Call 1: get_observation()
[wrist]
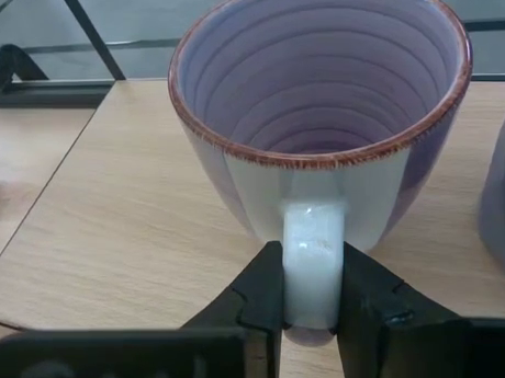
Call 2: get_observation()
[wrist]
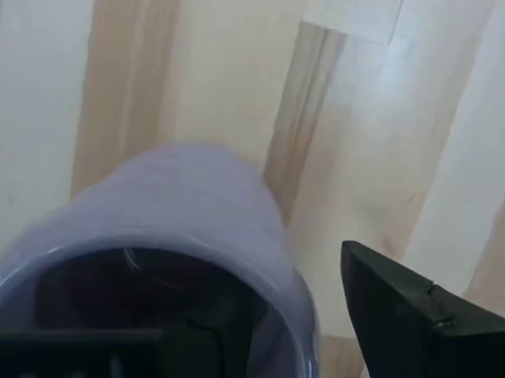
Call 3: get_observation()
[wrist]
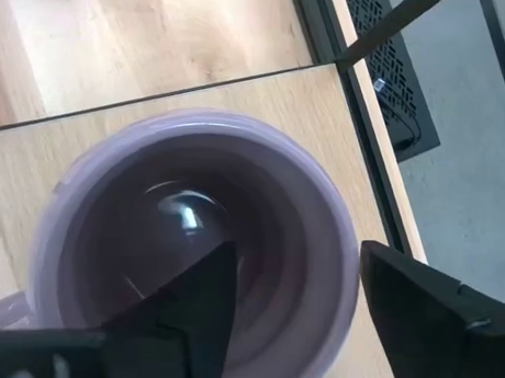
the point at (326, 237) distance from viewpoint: 0.104 m
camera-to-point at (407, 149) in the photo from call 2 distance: 0.177 m
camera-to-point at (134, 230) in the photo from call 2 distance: 0.081 m
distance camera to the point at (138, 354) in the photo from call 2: 0.036 m
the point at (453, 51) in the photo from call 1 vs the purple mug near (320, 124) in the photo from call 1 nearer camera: the point at (453, 51) in the photo from call 1
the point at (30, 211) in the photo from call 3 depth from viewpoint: 0.170 m
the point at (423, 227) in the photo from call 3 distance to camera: 1.268 m
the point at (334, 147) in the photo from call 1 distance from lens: 0.163 m
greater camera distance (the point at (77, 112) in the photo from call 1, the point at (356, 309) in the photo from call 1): the point at (77, 112) in the photo from call 1
